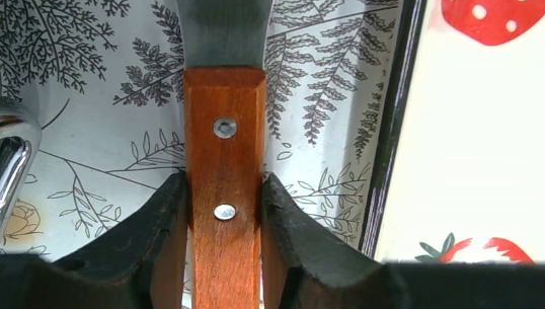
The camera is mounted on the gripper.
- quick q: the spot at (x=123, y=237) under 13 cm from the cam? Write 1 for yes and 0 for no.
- 1
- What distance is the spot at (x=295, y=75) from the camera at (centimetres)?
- 13.2 cm
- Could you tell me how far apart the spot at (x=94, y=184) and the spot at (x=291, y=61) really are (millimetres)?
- 78 mm
